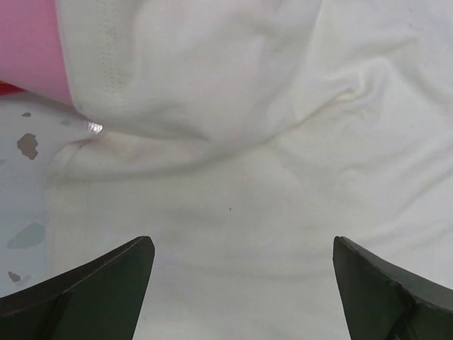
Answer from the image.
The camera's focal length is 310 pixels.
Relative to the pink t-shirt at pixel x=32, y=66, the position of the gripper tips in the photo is lower.
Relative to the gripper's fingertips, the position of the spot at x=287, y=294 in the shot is lower.
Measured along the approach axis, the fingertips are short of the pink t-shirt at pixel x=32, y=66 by 0.061 meters.
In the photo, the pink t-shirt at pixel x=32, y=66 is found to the left of the gripper.
